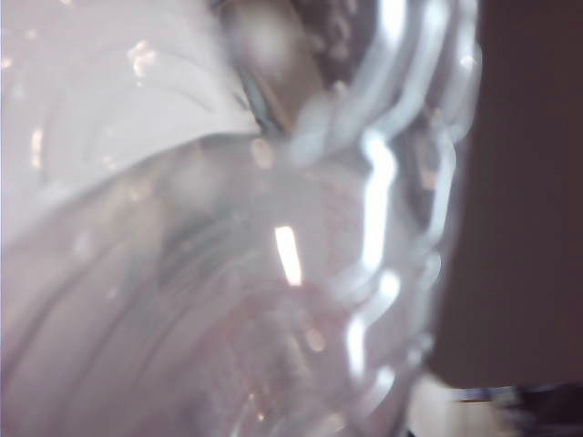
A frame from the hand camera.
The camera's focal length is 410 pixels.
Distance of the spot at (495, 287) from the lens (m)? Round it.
I'd estimate 0.56 m.

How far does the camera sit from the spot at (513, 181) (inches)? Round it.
That's 19 in.

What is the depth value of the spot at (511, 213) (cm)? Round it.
Maybe 51 cm.

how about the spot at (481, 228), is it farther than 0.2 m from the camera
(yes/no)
Yes

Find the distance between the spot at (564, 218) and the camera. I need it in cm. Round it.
Somewhere near 49 cm.

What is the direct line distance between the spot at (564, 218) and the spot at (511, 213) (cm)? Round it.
I get 6 cm.

